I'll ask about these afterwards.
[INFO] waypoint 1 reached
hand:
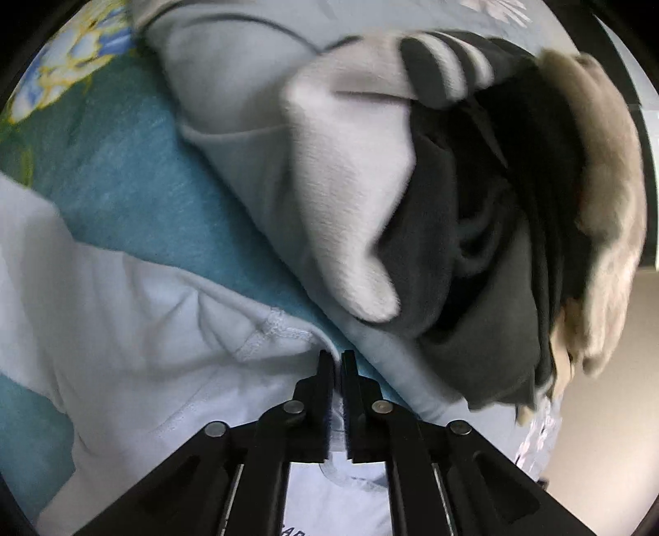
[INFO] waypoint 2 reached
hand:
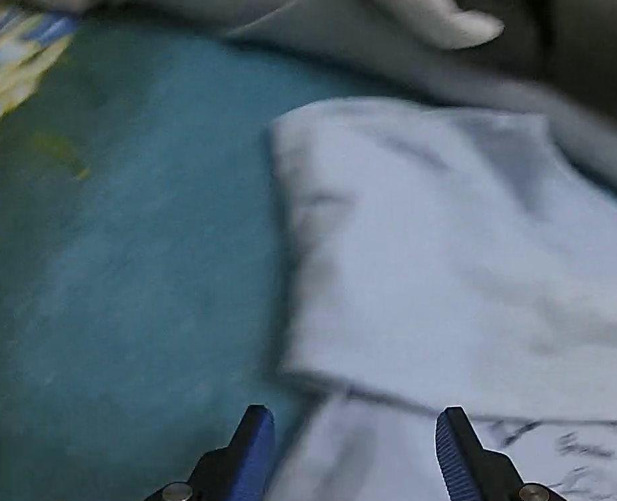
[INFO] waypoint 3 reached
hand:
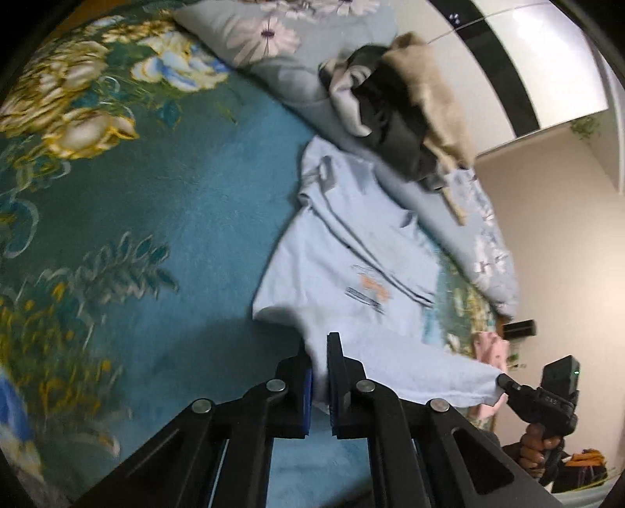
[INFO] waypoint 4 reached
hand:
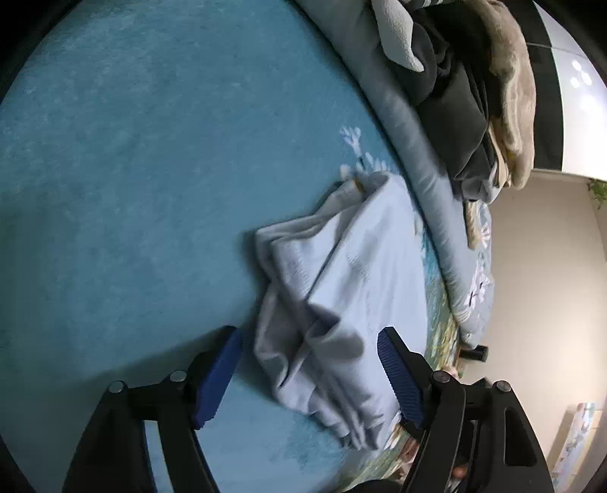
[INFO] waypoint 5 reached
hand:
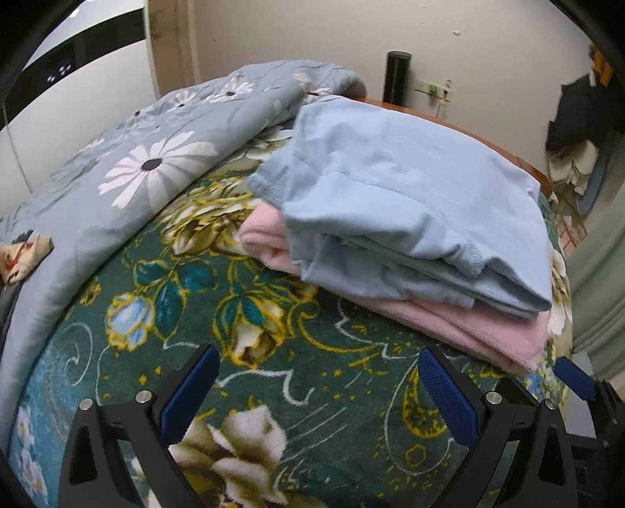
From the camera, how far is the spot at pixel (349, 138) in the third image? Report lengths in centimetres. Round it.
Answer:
About 36 cm
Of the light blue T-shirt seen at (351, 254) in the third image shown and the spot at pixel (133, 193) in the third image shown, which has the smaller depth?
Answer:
The spot at pixel (133, 193) in the third image shown
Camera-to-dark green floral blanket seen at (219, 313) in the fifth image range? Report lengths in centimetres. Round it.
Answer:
About 20 cm
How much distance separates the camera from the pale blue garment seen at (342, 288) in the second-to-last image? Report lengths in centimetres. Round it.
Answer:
About 12 cm
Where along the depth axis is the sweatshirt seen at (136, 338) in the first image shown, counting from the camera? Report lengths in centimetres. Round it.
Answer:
About 9 cm
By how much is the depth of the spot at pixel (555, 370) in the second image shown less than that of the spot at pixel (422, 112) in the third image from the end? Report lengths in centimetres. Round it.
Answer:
19 cm
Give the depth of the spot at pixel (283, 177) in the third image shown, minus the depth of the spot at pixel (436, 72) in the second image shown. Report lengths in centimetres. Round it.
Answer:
8 cm
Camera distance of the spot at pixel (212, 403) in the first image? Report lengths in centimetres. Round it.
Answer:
About 11 cm
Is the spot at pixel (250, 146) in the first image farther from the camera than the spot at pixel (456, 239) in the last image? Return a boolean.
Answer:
False
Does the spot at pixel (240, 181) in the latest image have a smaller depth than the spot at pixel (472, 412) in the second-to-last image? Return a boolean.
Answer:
False
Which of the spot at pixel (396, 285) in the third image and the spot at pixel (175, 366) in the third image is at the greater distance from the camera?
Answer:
The spot at pixel (396, 285) in the third image
